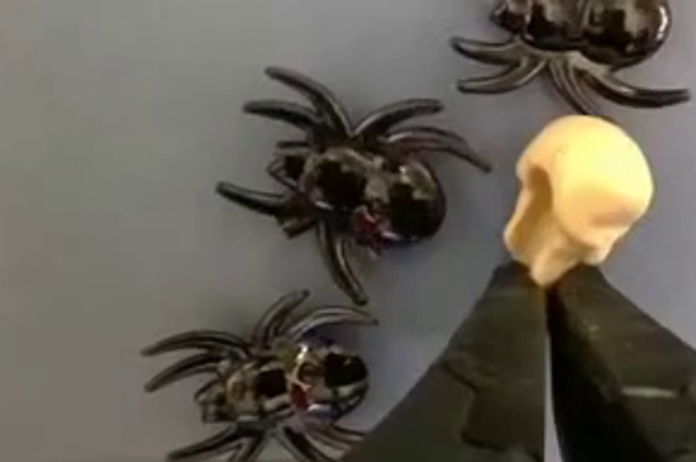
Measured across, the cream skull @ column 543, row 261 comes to 1 inch.
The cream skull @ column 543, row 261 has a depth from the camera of 4 inches.
